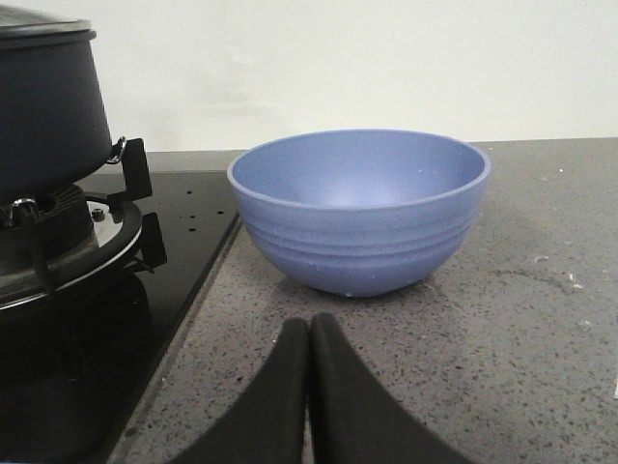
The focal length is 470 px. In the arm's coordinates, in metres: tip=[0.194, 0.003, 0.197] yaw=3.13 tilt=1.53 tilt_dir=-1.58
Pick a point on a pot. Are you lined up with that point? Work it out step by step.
Pot: pixel (43, 107)
Spot straight below the gripper: below the image
Gap right in the image ≈ -0.145 m
Gap up in the image ≈ 0.176 m
Image right, in the arm's axes = (cos(yaw), sin(yaw)) = (cos(3.13), sin(3.13)) = (-1.000, 0.012)
Image up, in the arm's axes = (-sin(yaw), cos(yaw)) = (-0.012, -1.000)
Move = gap right × image right + gap up × image up = -0.145 × (-1.000, 0.012) + 0.176 × (-0.012, -1.000) = (0.143, -0.178) m
New position = tip + move = (0.194, 0.003) + (0.143, -0.178) = (0.337, -0.175) m
Distance to move = √(0.143² + (-0.178)²) = 0.228 m
Lined up (within 0.02 m)? 0.228 ≥ 0.02, so no
